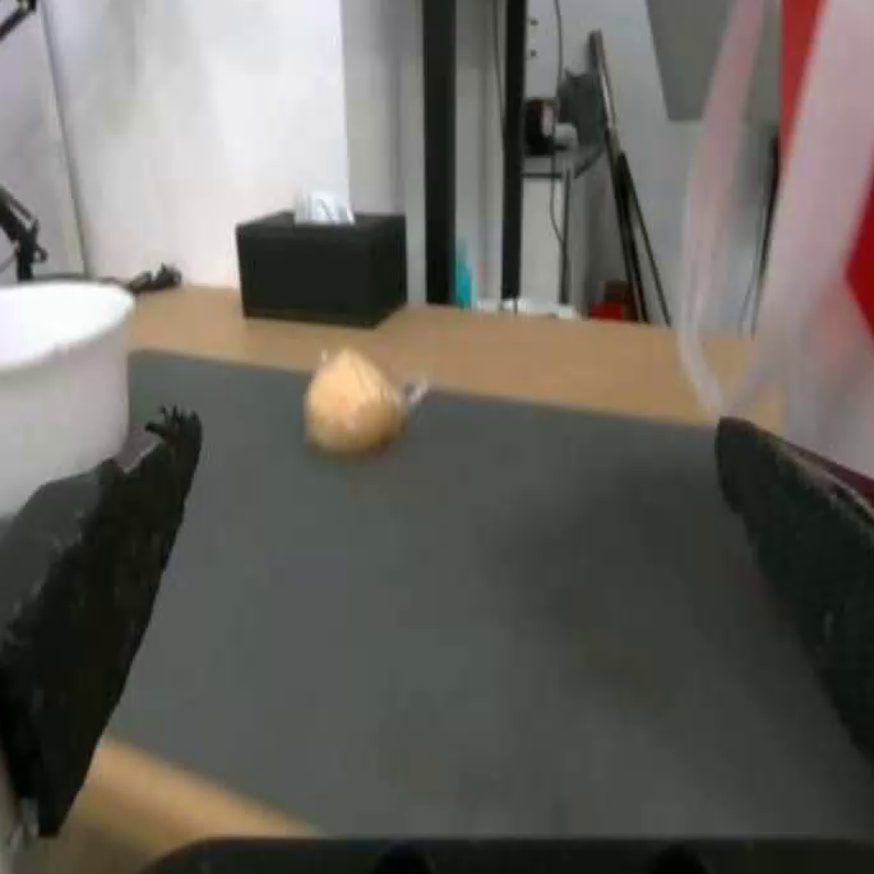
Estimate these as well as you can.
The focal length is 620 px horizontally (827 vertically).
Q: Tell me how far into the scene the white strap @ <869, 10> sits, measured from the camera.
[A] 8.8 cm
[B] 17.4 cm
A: [B] 17.4 cm
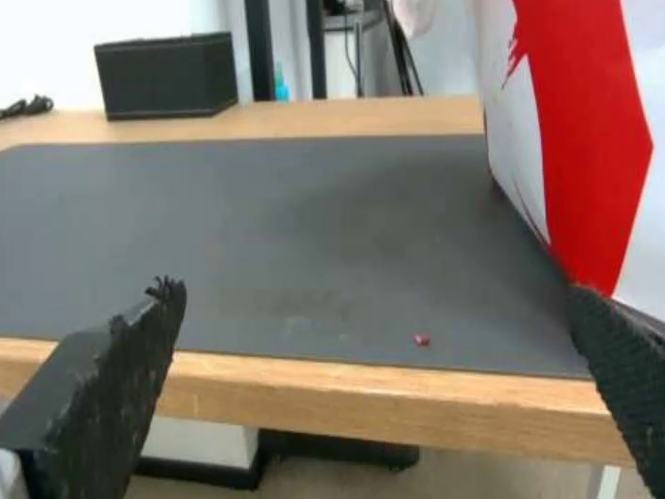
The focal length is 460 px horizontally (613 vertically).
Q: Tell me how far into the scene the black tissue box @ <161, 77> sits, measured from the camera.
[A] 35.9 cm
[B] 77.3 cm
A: [B] 77.3 cm
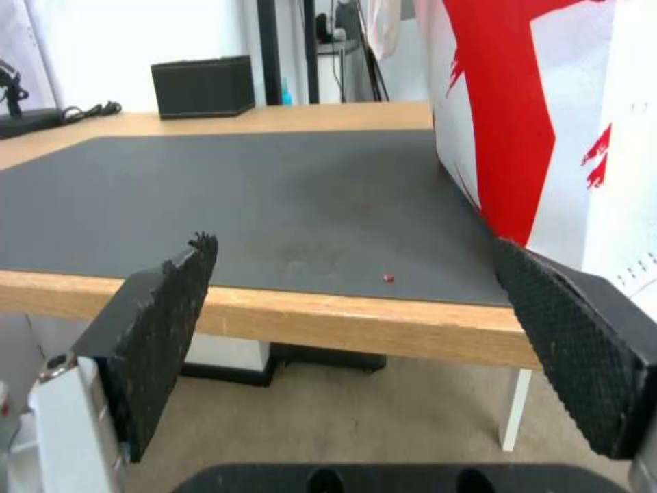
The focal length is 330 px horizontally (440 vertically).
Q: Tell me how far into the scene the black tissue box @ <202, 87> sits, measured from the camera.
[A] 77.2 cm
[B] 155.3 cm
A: [A] 77.2 cm
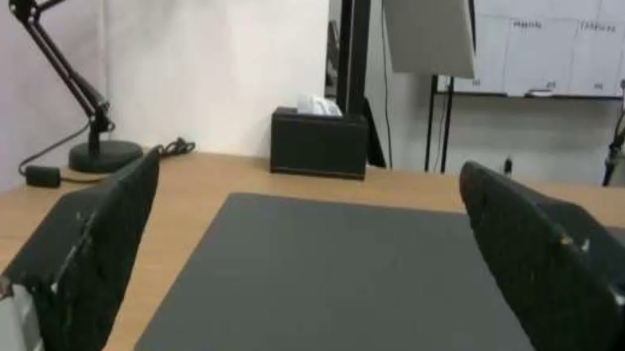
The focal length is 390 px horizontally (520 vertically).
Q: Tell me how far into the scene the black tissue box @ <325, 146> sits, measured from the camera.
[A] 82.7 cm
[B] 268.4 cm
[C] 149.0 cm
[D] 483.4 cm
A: [A] 82.7 cm
